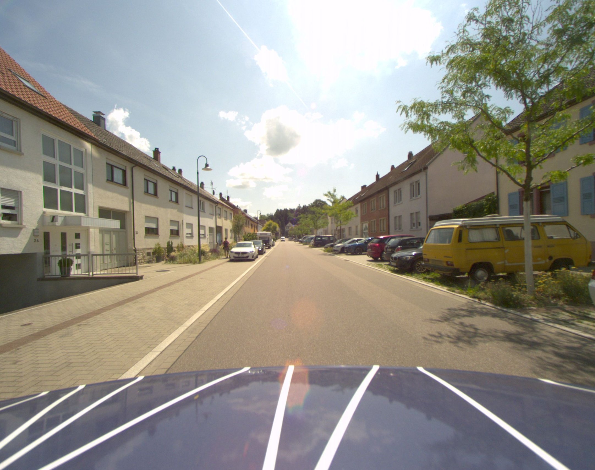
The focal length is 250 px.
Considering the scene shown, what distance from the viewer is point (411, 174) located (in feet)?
78.4

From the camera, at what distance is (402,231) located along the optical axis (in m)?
26.5

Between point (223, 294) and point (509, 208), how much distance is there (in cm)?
1576

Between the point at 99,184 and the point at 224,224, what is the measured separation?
24.3 m

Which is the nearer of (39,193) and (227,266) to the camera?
(39,193)

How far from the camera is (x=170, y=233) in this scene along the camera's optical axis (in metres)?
20.7

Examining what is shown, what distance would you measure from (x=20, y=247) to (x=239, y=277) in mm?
8102

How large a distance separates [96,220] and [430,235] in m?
13.8

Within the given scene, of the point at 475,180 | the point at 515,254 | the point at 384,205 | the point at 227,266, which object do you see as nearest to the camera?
the point at 515,254

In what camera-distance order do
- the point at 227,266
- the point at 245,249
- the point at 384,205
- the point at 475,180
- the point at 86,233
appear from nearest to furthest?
the point at 86,233 → the point at 227,266 → the point at 245,249 → the point at 475,180 → the point at 384,205

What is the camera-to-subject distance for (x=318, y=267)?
45.1 ft

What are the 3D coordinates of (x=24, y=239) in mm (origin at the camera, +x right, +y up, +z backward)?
(-10318, -198, -9224)

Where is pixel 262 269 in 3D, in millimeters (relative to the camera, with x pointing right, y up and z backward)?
(-1880, -1902, -13523)

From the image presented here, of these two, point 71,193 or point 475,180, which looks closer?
point 71,193

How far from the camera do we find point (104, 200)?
13.4m

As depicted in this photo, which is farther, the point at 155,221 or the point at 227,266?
the point at 155,221

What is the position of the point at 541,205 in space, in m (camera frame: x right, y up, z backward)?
(11.95, 1.41, -12.56)

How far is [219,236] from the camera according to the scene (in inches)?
1405

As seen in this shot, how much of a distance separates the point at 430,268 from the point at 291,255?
1569 cm

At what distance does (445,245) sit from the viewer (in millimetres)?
8797

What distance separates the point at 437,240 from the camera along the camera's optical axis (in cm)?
874

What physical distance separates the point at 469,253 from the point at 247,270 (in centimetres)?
980

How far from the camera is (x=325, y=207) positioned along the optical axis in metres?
25.3
